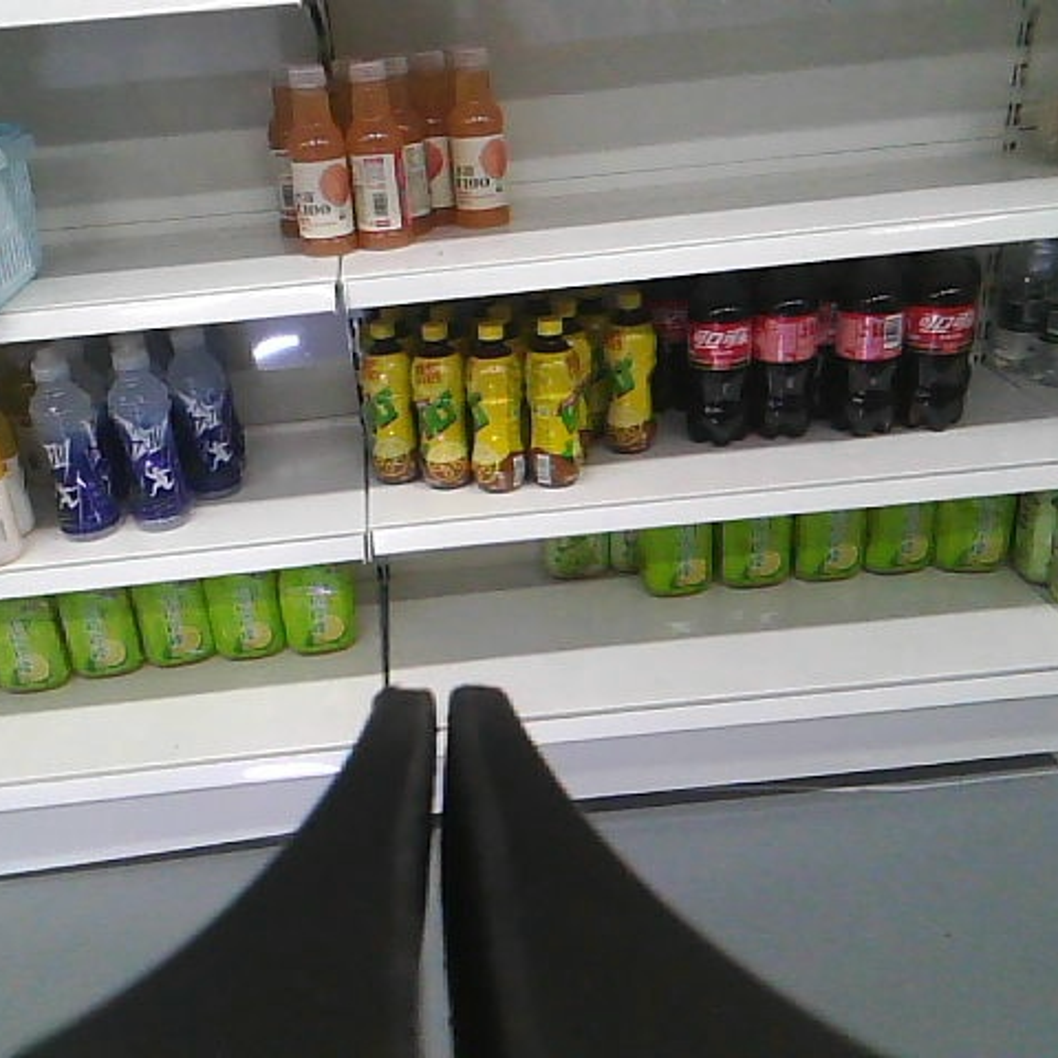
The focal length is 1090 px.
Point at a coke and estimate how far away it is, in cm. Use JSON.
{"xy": [944, 281], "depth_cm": 130.3}
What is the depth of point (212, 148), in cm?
140.4
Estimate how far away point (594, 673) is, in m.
1.40
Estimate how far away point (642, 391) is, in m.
1.35
